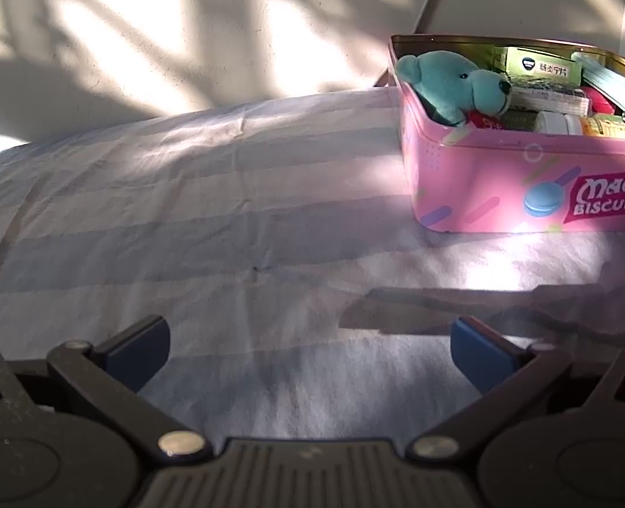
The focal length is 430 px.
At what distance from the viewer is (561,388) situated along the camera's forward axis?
3.20 inches

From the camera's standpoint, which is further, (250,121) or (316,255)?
(250,121)

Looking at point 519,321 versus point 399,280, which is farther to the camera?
point 399,280

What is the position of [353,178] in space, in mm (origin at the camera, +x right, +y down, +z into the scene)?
(32, -58, 328)

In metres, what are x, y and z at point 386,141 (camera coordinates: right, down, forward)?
(0.067, -0.100, 0.377)

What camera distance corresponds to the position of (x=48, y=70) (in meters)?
0.423

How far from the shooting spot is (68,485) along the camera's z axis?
4.8 centimetres

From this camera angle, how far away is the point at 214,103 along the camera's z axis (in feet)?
1.625

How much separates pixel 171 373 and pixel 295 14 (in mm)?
410

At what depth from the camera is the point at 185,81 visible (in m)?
0.470

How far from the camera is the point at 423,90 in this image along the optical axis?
280mm

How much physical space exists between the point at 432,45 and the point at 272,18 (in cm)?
19.3

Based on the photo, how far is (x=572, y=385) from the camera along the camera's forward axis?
3.19 inches

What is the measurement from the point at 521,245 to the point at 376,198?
0.108 m

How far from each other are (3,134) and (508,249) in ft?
1.982

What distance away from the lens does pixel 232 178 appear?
0.341 metres

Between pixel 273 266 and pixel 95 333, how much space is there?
0.372 ft

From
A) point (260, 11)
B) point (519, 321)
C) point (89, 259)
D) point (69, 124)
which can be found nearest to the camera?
point (519, 321)

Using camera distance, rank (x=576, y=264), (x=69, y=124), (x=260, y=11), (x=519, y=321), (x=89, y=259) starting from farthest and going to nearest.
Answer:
(x=69, y=124), (x=260, y=11), (x=89, y=259), (x=576, y=264), (x=519, y=321)

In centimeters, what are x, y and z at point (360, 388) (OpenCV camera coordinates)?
(2.2, 6.2, 19.0)

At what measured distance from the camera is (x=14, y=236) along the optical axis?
0.984 ft

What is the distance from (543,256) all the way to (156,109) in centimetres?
45.4

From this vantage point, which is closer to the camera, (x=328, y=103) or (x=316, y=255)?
(x=316, y=255)
